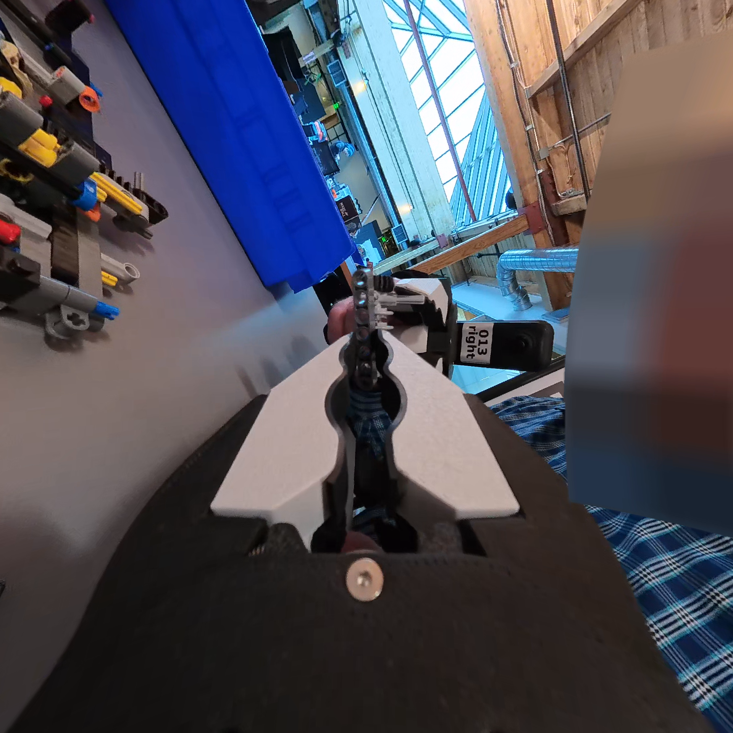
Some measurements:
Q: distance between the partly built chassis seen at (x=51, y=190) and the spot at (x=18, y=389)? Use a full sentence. A straight line from the partly built chassis seen at (x=51, y=190) to the spot at (x=18, y=389) would be 0.072 metres long.
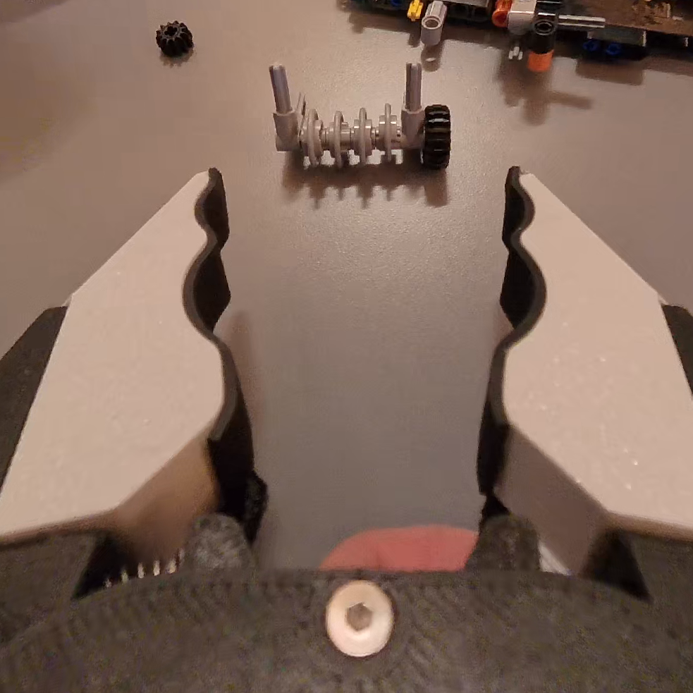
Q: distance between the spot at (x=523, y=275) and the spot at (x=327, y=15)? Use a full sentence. A straight line from the spot at (x=523, y=275) to the spot at (x=327, y=15) would be 0.162 metres long.
